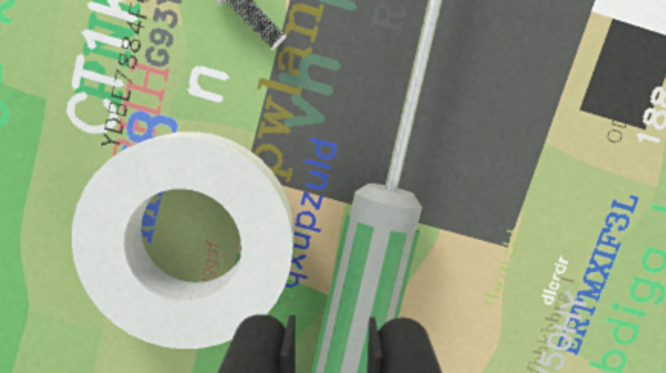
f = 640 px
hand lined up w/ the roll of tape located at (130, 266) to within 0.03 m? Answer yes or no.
No.
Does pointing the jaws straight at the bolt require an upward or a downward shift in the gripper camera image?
Up.
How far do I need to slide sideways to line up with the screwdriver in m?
0.010 m to the right.
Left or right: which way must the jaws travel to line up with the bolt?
Left.
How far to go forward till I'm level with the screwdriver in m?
0.066 m.
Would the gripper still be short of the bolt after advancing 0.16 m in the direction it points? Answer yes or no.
No.
